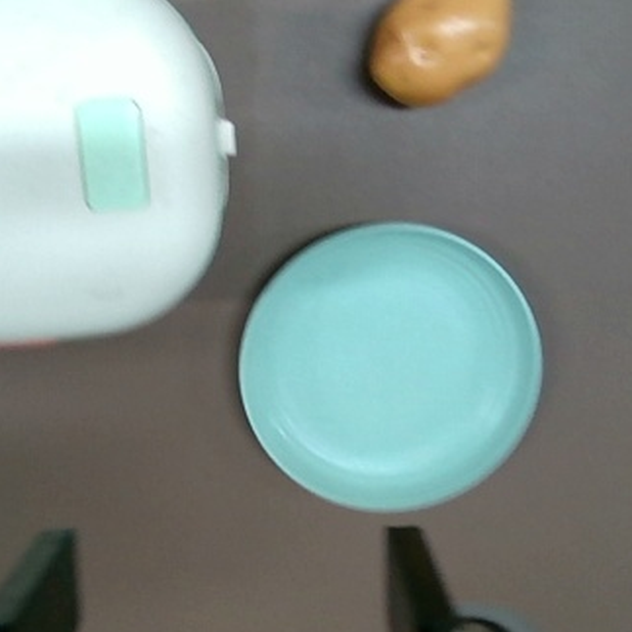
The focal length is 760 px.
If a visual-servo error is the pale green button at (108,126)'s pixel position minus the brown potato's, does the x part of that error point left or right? Left.
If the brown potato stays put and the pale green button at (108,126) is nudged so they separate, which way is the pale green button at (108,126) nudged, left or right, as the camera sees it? Left.
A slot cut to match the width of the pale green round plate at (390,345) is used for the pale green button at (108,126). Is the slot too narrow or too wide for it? Too wide.
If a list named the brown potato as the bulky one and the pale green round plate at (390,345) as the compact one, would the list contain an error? Yes.
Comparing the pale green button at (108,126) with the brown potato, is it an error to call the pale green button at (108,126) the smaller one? No.
